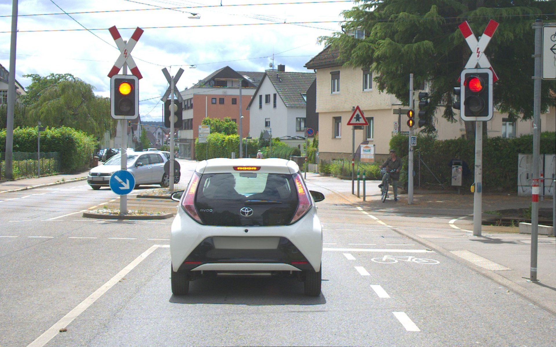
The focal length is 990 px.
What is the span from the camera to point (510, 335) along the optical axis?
857 cm

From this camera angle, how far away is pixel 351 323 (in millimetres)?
9171

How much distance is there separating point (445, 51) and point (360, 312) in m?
22.8

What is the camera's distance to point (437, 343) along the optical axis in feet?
26.6

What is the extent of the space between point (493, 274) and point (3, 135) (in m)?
50.8

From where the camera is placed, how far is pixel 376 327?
29.1ft

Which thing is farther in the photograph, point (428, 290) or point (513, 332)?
point (428, 290)

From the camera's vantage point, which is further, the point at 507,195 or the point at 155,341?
the point at 507,195

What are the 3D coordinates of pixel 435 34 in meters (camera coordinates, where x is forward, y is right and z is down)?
(31.48, 5.04, -4.27)

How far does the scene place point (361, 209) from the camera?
96.9 feet

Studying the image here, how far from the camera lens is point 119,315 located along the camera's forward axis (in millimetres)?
9278

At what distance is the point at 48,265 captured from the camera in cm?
1332

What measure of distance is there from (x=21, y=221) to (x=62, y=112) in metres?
55.7

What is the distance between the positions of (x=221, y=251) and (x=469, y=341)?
9.66ft

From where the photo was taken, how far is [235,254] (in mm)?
10088

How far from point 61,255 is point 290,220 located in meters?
5.61

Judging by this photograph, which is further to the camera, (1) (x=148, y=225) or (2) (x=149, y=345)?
(1) (x=148, y=225)

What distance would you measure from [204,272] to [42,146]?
51528 millimetres

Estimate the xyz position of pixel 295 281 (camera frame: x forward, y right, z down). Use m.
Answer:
(10.57, 0.21, 1.18)

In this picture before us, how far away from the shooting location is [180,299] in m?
10.4

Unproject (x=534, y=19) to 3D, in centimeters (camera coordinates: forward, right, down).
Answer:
(3078, 801, -464)

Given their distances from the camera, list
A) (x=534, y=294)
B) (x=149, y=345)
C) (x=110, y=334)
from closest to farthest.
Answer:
(x=149, y=345) → (x=110, y=334) → (x=534, y=294)

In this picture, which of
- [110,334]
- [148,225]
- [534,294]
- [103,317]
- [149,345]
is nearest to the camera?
[149,345]
